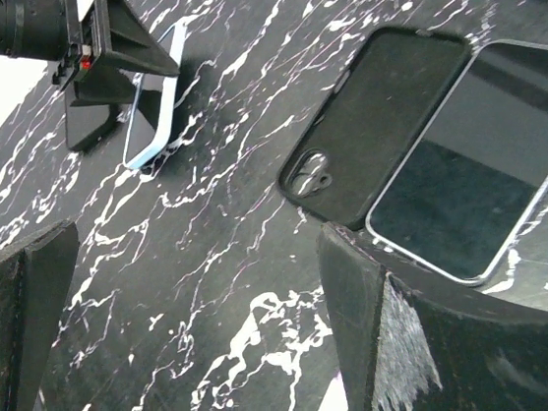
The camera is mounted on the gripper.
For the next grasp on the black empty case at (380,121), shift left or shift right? right
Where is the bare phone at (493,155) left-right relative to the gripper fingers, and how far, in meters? right 0.167 meters
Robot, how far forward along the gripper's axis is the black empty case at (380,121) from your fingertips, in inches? 5.3 inches
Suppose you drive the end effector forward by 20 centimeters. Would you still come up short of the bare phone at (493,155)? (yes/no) no
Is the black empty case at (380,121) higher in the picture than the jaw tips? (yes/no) yes
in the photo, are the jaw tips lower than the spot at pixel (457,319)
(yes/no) no
